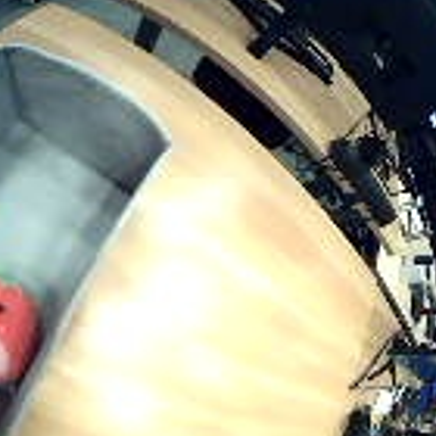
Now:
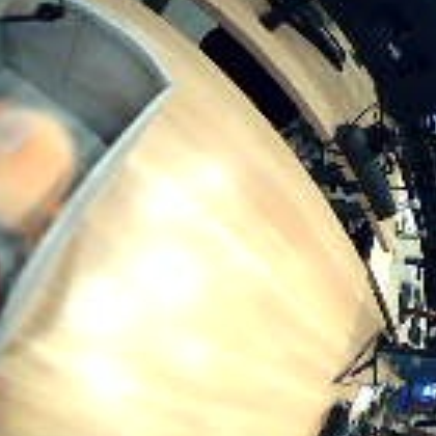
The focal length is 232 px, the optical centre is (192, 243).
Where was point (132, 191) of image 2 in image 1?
[146, 228]
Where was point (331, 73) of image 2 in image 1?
[321, 91]
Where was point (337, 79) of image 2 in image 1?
[327, 95]
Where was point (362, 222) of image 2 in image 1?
[365, 231]
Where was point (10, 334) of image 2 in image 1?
[48, 364]
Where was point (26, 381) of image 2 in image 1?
[62, 404]
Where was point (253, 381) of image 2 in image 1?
[271, 393]
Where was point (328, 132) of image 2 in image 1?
[322, 150]
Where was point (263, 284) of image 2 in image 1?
[272, 301]
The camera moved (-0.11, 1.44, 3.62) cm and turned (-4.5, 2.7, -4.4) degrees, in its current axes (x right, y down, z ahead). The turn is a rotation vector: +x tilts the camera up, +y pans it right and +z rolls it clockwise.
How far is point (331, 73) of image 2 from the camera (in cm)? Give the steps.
Same point in image 1: (321, 91)
Lens distortion: too large to triangulate
Depth by eye: about 49.4 cm
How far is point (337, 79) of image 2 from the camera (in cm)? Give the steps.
Same point in image 1: (327, 95)
Lens distortion: too large to triangulate
Depth by eye: about 51.0 cm
